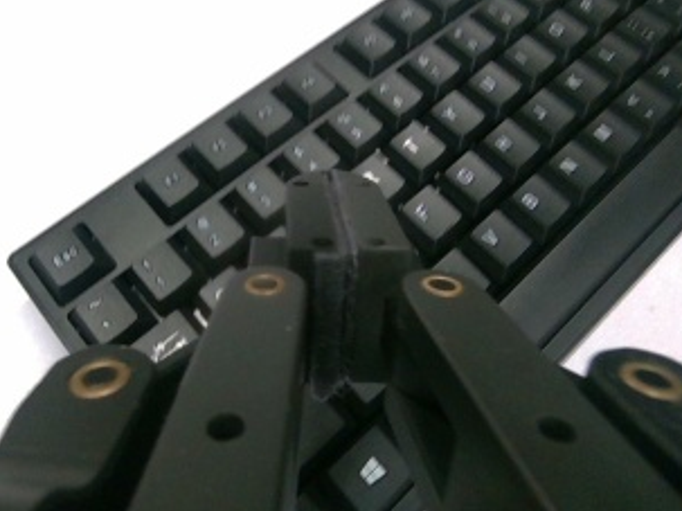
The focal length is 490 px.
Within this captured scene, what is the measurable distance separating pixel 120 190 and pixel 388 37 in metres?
0.106

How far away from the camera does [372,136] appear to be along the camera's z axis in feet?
0.512

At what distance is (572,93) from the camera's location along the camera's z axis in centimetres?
17.1

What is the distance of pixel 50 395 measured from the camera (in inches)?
2.23

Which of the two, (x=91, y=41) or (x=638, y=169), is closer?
(x=638, y=169)

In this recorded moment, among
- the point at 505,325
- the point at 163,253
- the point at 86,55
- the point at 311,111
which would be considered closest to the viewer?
the point at 505,325

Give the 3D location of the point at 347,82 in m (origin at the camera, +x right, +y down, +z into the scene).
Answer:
(0.002, -0.060, 0.169)

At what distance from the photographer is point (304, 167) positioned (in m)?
0.150

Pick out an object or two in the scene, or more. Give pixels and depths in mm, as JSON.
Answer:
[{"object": "keyboard", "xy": [491, 133], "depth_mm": 161}]

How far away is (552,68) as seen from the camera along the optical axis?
177mm

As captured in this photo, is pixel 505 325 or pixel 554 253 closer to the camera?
pixel 505 325

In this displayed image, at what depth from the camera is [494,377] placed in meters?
0.062

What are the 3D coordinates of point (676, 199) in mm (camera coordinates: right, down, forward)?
(104, -18, 162)

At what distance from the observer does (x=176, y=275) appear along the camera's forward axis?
0.436 feet

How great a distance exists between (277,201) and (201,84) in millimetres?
74

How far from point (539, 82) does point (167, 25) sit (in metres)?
0.146

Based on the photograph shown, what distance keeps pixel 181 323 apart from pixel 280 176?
0.055 metres

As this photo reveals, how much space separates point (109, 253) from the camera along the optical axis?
0.449ft
